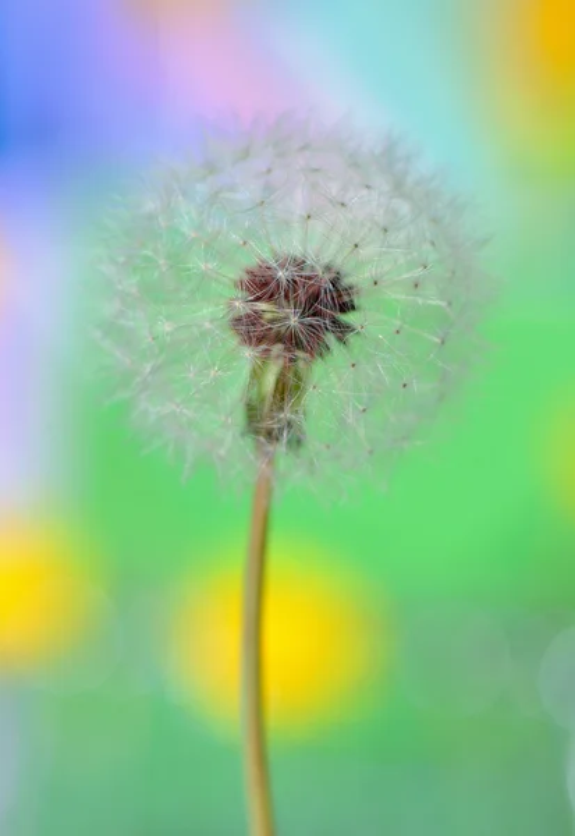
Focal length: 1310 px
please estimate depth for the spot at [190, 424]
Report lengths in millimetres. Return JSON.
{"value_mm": 167}
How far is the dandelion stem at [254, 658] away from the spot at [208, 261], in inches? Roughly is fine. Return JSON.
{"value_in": 2}
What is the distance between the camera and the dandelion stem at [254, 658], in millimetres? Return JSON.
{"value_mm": 153}
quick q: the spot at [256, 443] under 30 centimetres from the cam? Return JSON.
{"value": true}
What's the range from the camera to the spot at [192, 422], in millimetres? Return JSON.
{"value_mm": 167}
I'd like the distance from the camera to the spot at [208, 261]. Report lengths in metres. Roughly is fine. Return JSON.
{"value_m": 0.16}
